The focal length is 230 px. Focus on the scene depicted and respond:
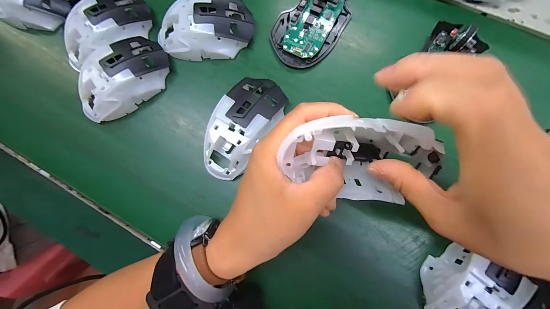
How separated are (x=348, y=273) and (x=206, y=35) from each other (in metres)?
0.292

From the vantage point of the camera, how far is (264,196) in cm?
15.0

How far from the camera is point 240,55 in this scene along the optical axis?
0.907 ft

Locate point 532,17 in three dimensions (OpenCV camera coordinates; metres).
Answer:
(0.284, -0.151, 0.257)

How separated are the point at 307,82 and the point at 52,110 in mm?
313

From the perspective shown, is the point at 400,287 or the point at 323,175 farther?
the point at 400,287

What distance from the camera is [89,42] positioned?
0.858ft

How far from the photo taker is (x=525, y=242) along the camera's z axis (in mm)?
112

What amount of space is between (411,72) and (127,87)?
0.269 meters

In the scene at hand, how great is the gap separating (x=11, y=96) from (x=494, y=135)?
452 mm

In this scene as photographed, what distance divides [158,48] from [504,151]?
314mm

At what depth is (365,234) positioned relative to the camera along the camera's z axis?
238 millimetres

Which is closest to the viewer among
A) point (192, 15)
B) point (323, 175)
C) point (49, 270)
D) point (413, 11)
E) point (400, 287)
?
point (323, 175)

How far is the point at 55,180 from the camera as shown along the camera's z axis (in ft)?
0.876

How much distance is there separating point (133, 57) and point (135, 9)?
7.4 cm

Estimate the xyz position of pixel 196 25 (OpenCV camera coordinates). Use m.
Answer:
(-0.085, -0.139, 0.252)

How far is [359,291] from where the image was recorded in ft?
0.767

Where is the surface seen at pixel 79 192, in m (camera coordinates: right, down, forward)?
(-0.223, 0.044, 0.265)

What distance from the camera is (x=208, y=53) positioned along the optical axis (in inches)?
10.47

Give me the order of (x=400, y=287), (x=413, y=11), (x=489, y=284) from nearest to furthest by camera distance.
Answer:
(x=489, y=284)
(x=400, y=287)
(x=413, y=11)

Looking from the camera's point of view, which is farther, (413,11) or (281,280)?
(413,11)

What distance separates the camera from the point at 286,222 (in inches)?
5.73

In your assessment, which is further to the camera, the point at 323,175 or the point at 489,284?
the point at 489,284
